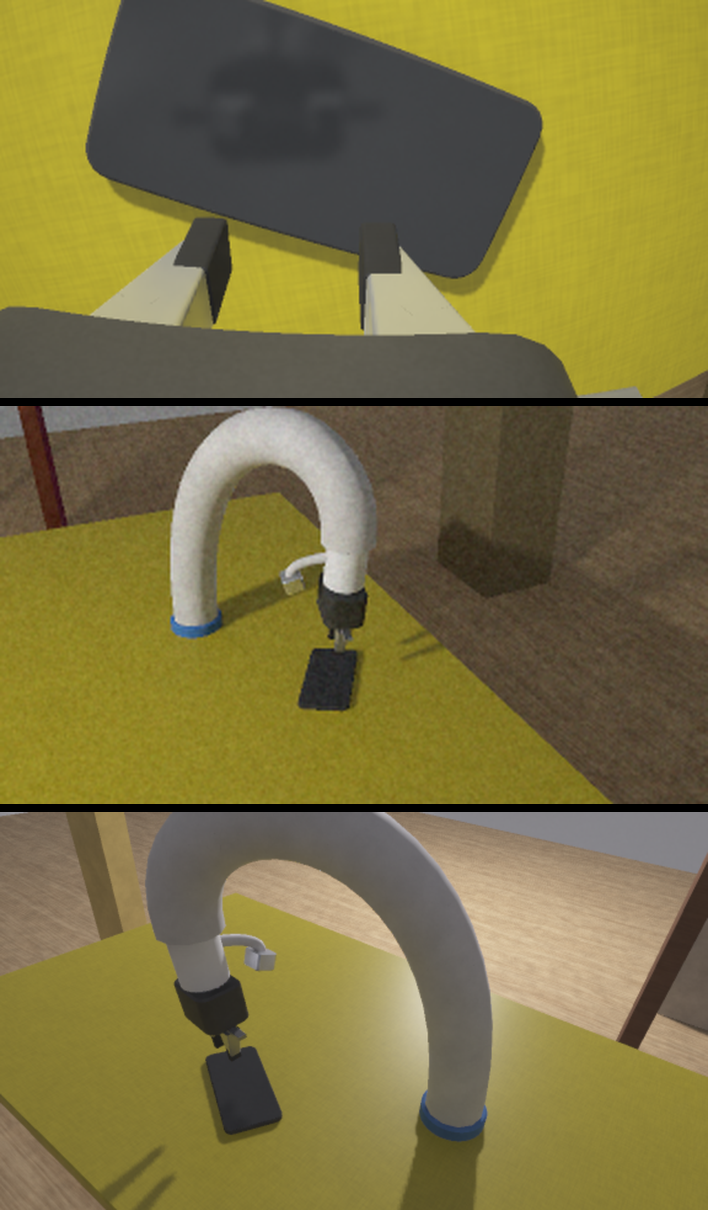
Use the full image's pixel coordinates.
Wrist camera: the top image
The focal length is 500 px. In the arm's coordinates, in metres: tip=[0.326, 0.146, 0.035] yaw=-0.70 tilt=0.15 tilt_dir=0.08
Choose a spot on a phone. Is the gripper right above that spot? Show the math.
Phone: at (302, 125)
Going straight down, the gripper lands at: (291, 168)
Offset right in the image ≈ 0.004 m
Offset up in the image ≈ 0.015 m
Image right, in the arm's axes = (cos(yaw), sin(yaw)) = (cos(-0.70), sin(-0.70)) = (0.765, -0.644)
Image up, in the arm's axes = (-sin(yaw), cos(yaw)) = (0.644, 0.765)
Move = offset right × image right + offset up × image up = 0.004 × (0.765, -0.644) + 0.015 × (0.644, 0.765) = (0.013, 0.009) m
Target = tip + move = (0.326, 0.146) + (0.013, 0.009) = (0.339, 0.155) m
Distance to move = √(0.013² + 0.009²) = 0.016 m
Lined up (within 0.02 m)? 0.016 < 0.02, so yes
